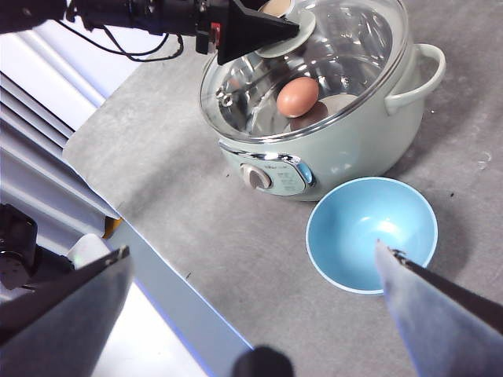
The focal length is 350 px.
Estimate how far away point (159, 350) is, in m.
0.437
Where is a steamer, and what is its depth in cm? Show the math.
Pixel: (345, 157)
Edge pixels: (225, 156), (413, 43)
Size in the image = √((413 − 225)² + (156 − 43)²) = 219 px
Actual size ≈ 22.0 cm
Distance = focal length × actual size ÷ size in the image = 350 × 22.0 ÷ 219 = 35.2 cm
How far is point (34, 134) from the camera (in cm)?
139.2
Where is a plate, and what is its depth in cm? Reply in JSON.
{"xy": [319, 236], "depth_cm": 37.8}
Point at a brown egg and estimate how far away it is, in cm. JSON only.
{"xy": [298, 96], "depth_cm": 43.6}
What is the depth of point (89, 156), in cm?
74.0
